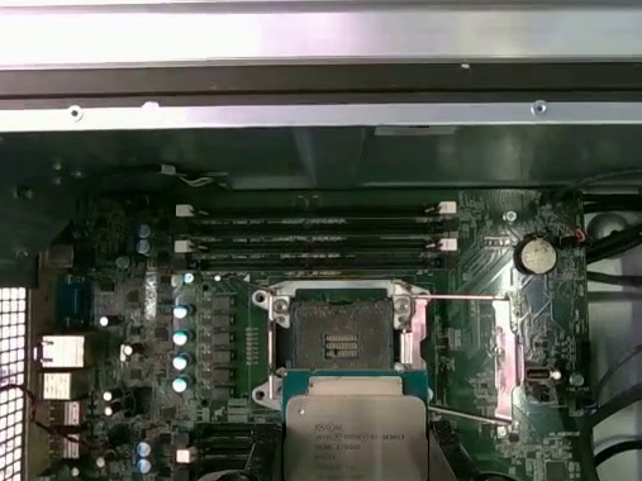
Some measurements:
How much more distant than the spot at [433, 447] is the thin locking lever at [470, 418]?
0.143 metres
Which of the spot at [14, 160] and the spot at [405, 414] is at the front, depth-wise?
the spot at [405, 414]
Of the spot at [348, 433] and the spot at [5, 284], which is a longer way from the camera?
the spot at [5, 284]
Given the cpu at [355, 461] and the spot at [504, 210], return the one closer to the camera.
the cpu at [355, 461]
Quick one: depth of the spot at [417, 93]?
0.148 metres
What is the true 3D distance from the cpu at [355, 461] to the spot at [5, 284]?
0.193 metres
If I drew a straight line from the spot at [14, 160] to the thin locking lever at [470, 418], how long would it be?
0.261 metres
